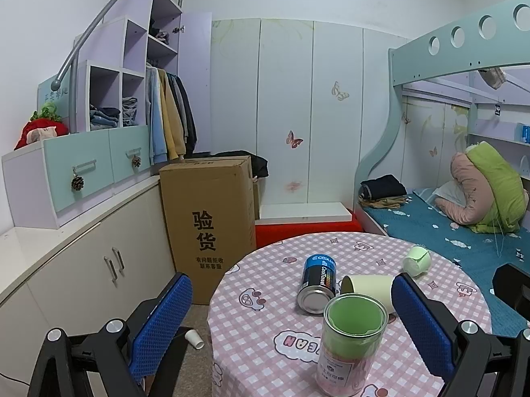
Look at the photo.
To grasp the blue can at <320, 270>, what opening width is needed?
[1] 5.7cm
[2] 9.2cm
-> 1
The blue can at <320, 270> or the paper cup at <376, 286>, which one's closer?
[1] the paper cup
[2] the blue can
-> 1
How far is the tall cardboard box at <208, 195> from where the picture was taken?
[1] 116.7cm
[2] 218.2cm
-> 1
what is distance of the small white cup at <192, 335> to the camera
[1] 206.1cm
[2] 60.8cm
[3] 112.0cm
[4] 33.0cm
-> 3
